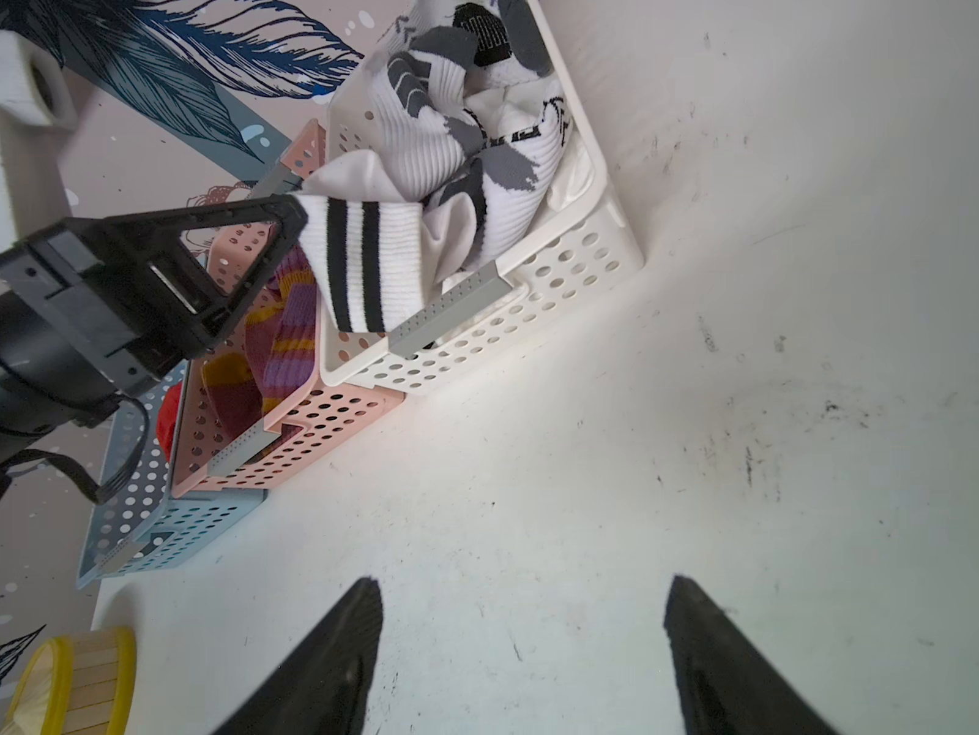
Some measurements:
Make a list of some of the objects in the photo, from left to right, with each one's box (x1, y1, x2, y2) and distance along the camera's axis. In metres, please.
1. yellow wooden basket: [0, 627, 135, 735]; 0.439 m
2. blue plastic basket: [77, 363, 266, 589]; 0.354 m
3. pink plastic basket: [171, 119, 404, 498]; 0.318 m
4. white plastic basket: [318, 0, 643, 393]; 0.211 m
5. gray and white sock: [370, 26, 485, 202]; 0.294 m
6. gray and white sock: [429, 79, 570, 271]; 0.257 m

